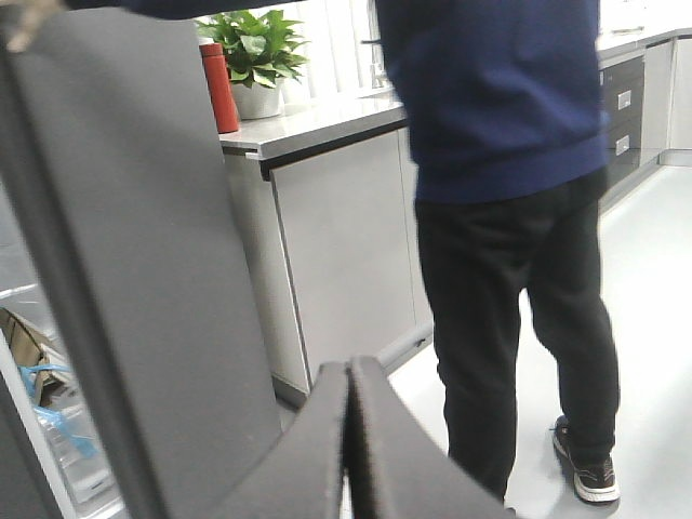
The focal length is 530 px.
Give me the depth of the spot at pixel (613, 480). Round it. 1.05 meters
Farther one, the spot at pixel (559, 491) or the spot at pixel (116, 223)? the spot at pixel (559, 491)
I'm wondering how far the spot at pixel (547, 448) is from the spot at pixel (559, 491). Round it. 0.15 meters
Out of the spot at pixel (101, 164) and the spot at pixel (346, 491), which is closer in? the spot at pixel (346, 491)
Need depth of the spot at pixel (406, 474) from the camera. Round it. 0.07 meters
